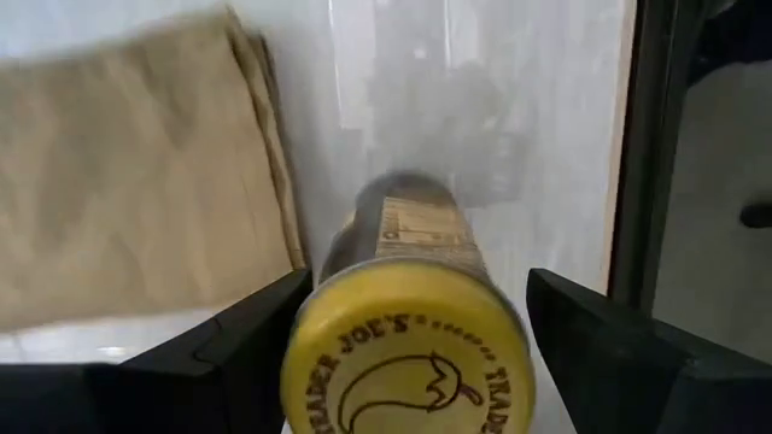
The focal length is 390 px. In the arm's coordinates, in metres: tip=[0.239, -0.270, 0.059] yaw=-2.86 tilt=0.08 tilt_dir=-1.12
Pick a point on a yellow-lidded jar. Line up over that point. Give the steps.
Yellow-lidded jar: at (410, 363)
Spot straight below the gripper: (424, 288)
Gap right in the picture: about -0.005 m
Gap up in the picture: about 0.005 m, after correcting for the viewing angle (in raw pixels, the point is below the landing spot)
Picture right, in the arm's axes = (cos(yaw), sin(yaw)) = (cos(-2.86), sin(-2.86)) = (-0.961, -0.278)
Picture up, in the arm's axes = (-sin(yaw), cos(yaw)) = (0.278, -0.961)
Move = gap right * picture right + gap up * picture up = -0.005 * (-0.961, -0.278) + 0.005 * (0.278, -0.961) = (0.006, -0.003) m
New position = tip + move = (0.239, -0.270) + (0.006, -0.003) = (0.245, -0.273) m
Distance to move = sqrt(0.006^2 + (-0.003)^2) = 0.007 m
Already lined up (within 0.02 m)? 0.007 < 0.02, so yes
